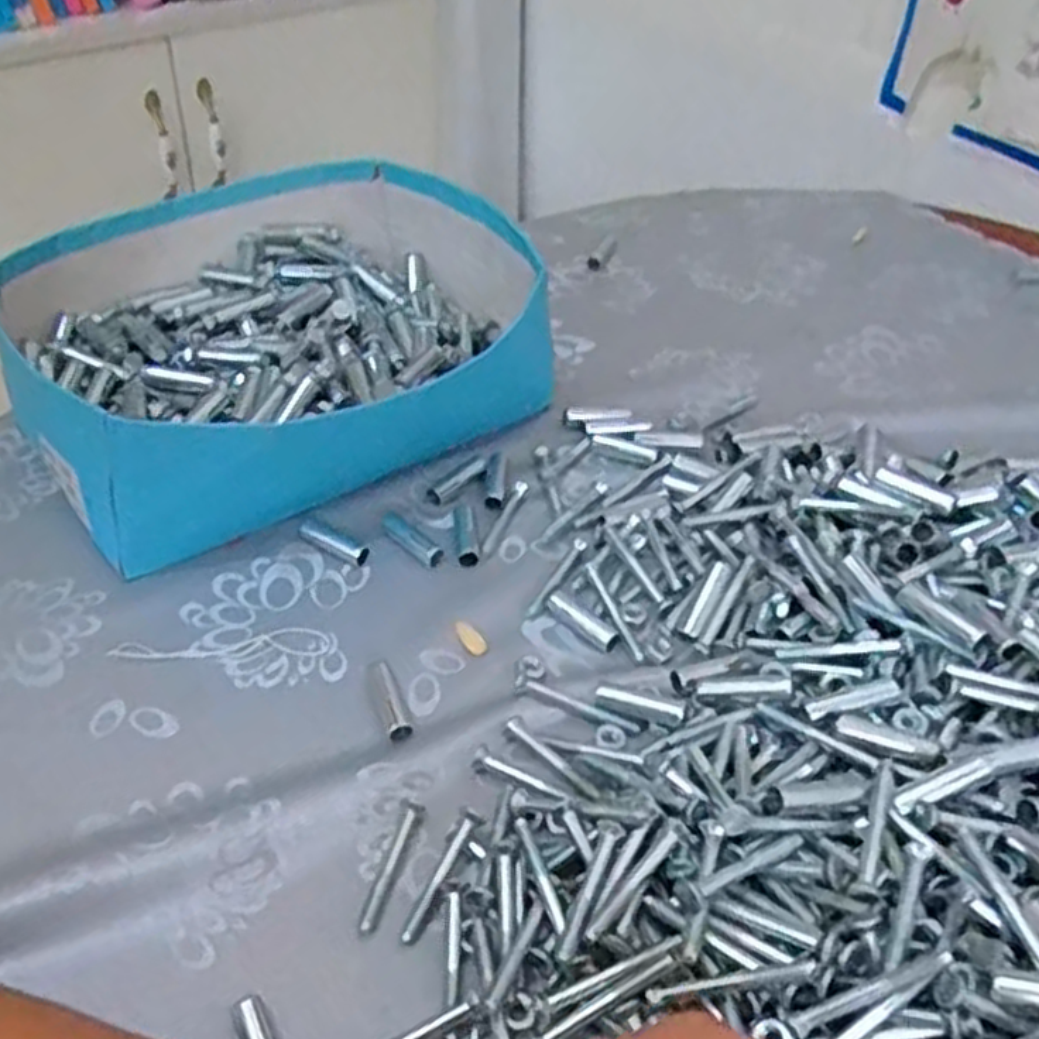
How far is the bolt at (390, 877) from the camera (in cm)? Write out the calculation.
Edges: (416, 803), (361, 938)
Real span ≈ 5.6 cm
Span in the image = sqrt((416 - 361)^2 + (938 - 803)^2) = 146 px
Focal length ≈ 990 px
Distance from the camera = focal length * real span / span in the image = 990 * 5.6 / 146 = 38.0 cm
